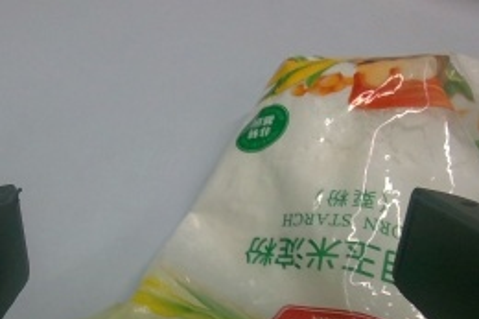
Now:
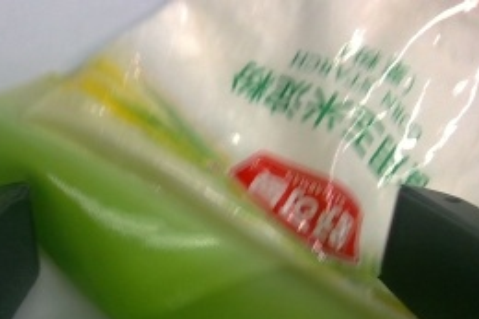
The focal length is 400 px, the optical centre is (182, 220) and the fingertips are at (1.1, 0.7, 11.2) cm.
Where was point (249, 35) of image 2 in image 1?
[246, 217]
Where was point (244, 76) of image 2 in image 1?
[253, 250]
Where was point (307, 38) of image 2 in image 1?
[287, 203]
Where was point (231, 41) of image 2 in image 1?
[235, 226]
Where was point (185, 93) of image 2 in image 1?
[210, 278]
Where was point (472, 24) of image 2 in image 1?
[414, 128]
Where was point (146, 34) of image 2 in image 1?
[171, 246]
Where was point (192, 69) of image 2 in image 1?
[212, 258]
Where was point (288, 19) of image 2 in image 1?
[268, 193]
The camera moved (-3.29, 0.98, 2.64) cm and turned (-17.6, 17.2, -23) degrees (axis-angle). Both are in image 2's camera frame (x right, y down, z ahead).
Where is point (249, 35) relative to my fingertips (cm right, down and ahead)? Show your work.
Same point in image 1: (246, 217)
Lens distortion: small
Without the rotation = (246, 217) rotated by (17.6, -17.2, 23) degrees = (149, 95)
Parallax in x = 149 - 249 = -100 px
Pixels from centre = 149 - 182 = -33 px
Depth = (focal length * move right - pixels from centre * move ahead) / parallax = (400 * (-3.29) - (-33) * 2.64) / (-100) = (-1316 - (-87.12)) / (-100) = -1228.88 / (-100) = 12.3 cm
Right of the camera = (x - centre x) * depth / focal length = (249 - 182) * 12.3 / 400 = 2.1 cm
Down from the camera = (y - centre y) * depth / focal length = (35 - 220) * 12.3 / 400 = -5.7 cm
Offset = (right, down, depth) - fingertips = (2.1, -5.7, 12.3) - (1.1, 0.7, 11.2) = (1.0, -6.4, 1.1) cm
Between the fingers? no
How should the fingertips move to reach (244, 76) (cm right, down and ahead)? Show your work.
Same point in image 1: (253, 250)
Lens distortion: small
Without the rotation = (253, 250) rotated by (17.6, -17.2, 23) degrees = (142, 130)
Parallax in x = 142 - 244 = -102 px
Pixels from centre = 142 - 182 = -40 px
Depth = (focal length * move right - pixels from centre * move ahead) / parallax = (400 * (-3.29) - (-40) * 2.64) / (-102) = (-1316 - (-105.6)) / (-102) = -1210.4 / (-102) = 11.9 cm
Right of the camera = (x - centre x) * depth / focal length = (244 - 182) * 11.9 / 400 = 1.8 cm
Down from the camera = (y - centre y) * depth / focal length = (76 - 220) * 11.9 / 400 = -4.3 cm
Offset = (right, down, depth) - fingertips = (1.8, -4.3, 11.9) - (1.1, 0.7, 11.2) = (0.7, -5.0, 0.7) cm
Between the fingers? no
